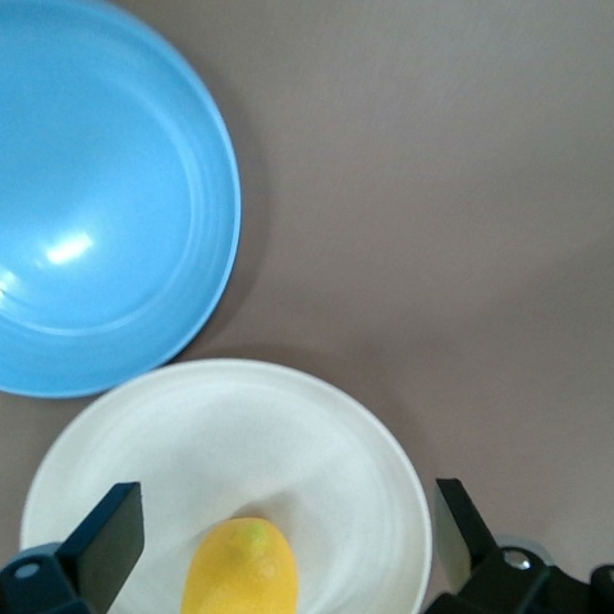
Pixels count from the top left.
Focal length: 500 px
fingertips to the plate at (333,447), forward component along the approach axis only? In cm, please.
11.1 cm
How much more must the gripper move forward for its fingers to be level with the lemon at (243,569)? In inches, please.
2.8 in
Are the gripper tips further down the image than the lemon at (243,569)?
No
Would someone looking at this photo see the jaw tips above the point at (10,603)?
Yes
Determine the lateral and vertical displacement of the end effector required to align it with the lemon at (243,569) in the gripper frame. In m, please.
0.027 m left, then 0.078 m down
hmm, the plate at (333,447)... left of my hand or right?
Right
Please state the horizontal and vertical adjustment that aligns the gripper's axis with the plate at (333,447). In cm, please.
1.8 cm right, then 3.1 cm down
